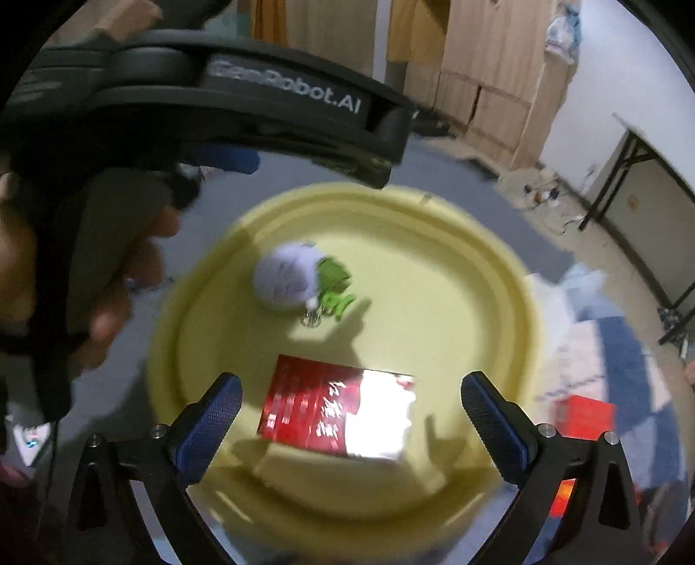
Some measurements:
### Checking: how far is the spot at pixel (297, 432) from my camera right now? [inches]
6.3in

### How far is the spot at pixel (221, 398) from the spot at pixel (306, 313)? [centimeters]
14.2cm

